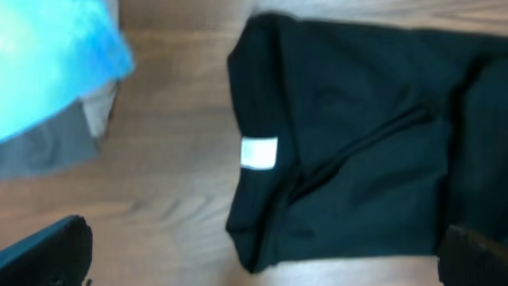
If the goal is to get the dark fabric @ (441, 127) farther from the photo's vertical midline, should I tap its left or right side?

Left.

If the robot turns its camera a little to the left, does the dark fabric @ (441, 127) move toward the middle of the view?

No.

